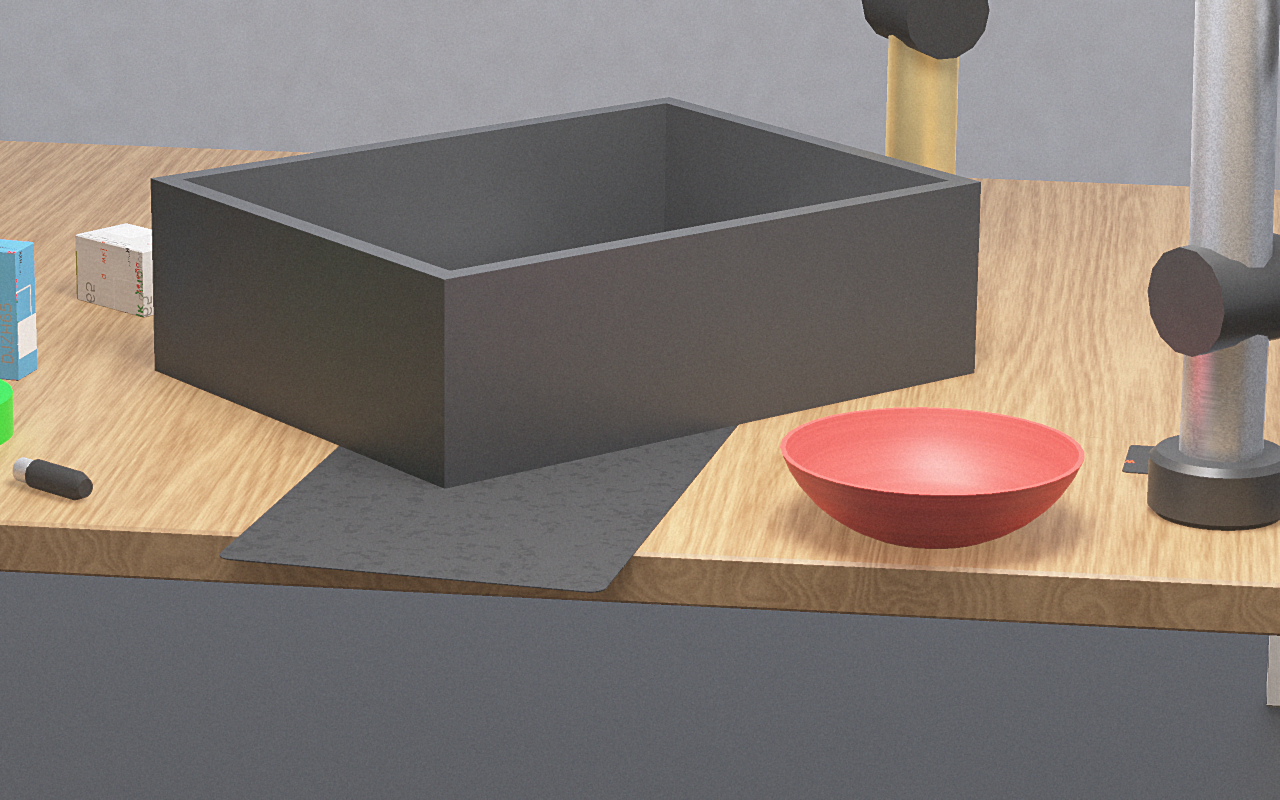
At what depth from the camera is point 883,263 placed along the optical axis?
2533 millimetres

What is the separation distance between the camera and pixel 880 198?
2524 millimetres

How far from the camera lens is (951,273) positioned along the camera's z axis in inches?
101.19

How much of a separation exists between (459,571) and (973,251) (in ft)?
1.627

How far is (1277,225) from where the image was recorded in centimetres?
298.0

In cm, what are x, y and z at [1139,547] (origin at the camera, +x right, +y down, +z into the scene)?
(26.7, 7.9, 227.7)

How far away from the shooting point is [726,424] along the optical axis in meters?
2.483

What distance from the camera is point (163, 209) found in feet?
8.358

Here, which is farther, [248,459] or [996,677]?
[996,677]

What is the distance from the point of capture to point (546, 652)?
413.4 cm

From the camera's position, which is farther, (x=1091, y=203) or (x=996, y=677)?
(x=996, y=677)

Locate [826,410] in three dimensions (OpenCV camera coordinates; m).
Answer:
(0.111, 0.006, 2.522)

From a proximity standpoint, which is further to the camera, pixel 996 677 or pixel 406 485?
pixel 996 677

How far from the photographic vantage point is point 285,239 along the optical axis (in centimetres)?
244.7

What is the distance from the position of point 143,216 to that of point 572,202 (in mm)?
377

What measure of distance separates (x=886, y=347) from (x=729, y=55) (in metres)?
2.988

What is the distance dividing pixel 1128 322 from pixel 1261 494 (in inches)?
17.11
